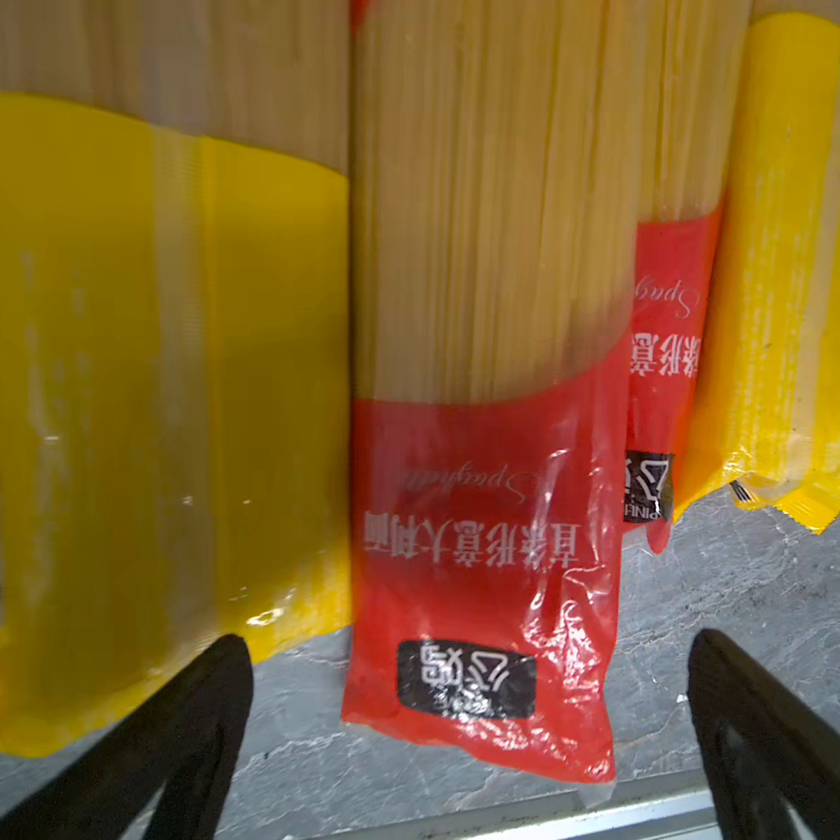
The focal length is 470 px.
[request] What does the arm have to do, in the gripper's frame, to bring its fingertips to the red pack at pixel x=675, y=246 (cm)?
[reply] right 6.2, then up 6.4, then forward 8.5
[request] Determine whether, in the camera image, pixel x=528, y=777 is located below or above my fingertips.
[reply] below
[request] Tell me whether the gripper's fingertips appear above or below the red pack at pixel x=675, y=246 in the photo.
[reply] below
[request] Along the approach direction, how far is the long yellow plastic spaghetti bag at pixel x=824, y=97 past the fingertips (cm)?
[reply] 11.7
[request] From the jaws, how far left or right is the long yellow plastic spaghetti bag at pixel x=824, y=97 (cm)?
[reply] right 11.6
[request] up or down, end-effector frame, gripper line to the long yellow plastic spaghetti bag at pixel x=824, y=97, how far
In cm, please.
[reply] up 10.2
